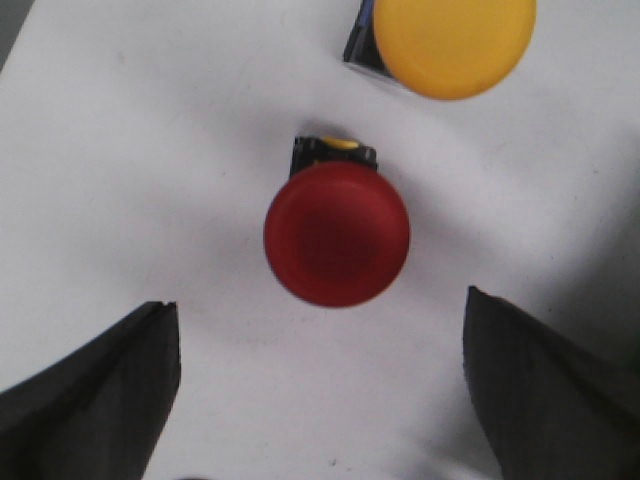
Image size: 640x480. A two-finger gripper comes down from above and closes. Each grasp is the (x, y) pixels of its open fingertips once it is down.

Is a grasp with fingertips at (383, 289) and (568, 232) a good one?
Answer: No

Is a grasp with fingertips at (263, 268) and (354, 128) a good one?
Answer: Yes

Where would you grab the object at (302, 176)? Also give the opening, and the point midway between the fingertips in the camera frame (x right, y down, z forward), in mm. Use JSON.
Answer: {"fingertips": [[235, 237], [425, 188]], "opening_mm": 63, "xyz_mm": [3, -2, 156]}

